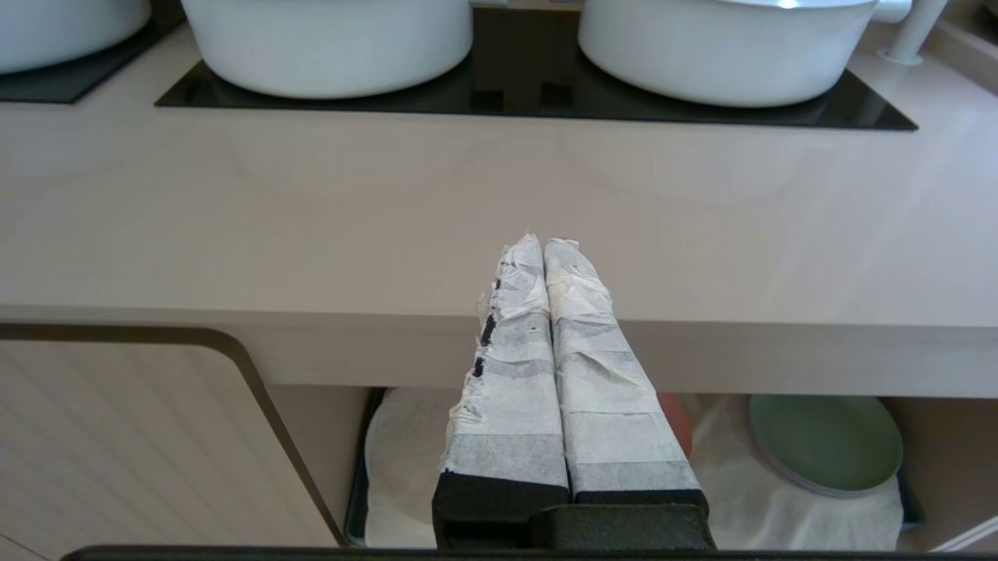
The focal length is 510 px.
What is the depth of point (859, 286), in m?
0.37
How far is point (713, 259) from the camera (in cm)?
38.3
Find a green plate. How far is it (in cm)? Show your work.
Location: (826, 444)
Edge pixels: (754, 445), (903, 448)
Apparent span = sqrt((903 - 754)^2 + (448 - 445)^2) = 149 px
Actual span: about 20.3 cm
Distance = focal length * actual span / apparent span = 510 * 20.3 / 149 = 69.5 cm
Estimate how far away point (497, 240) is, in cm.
38.8
